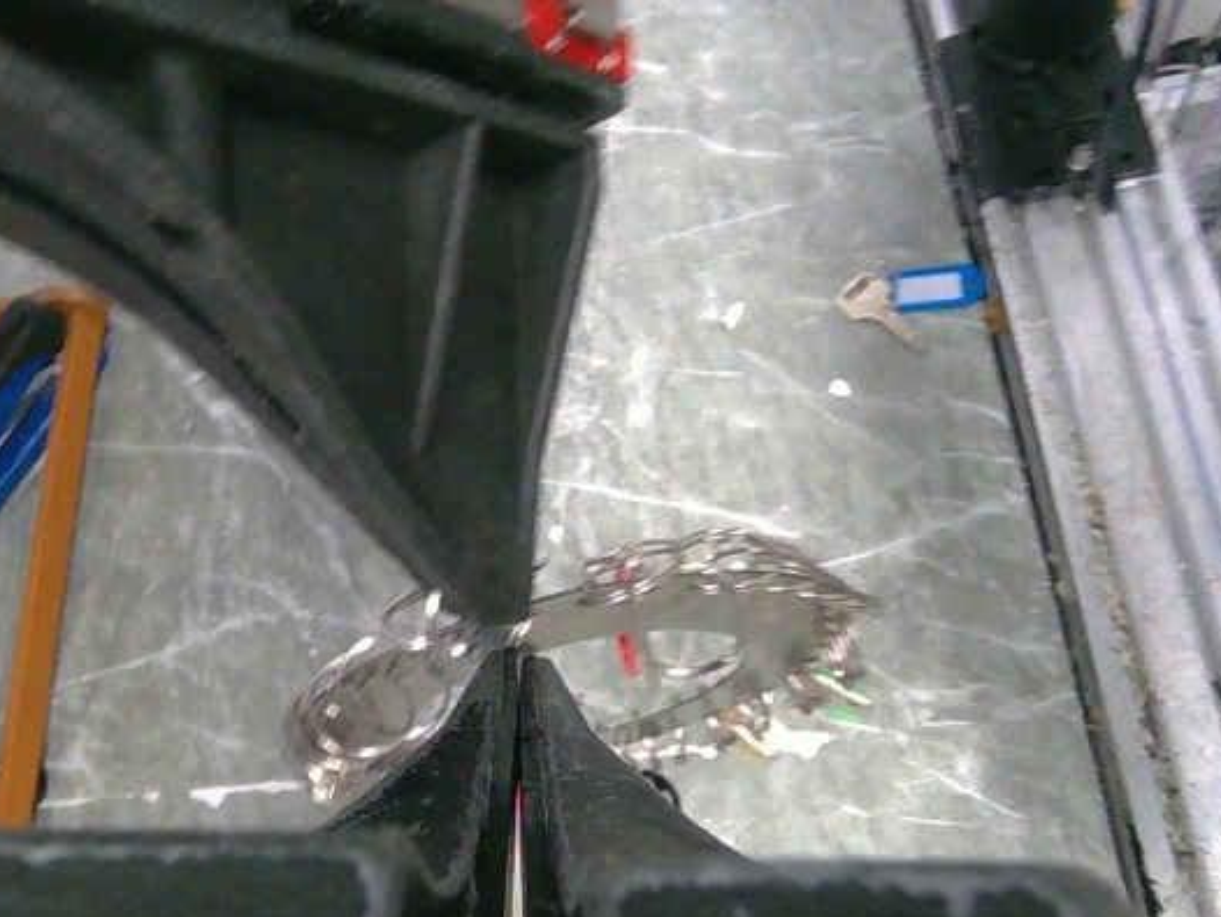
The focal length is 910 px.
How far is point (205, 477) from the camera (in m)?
0.548
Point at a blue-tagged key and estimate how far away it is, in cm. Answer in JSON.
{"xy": [920, 289], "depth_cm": 45.6}
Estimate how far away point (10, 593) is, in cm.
56.0
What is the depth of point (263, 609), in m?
0.507
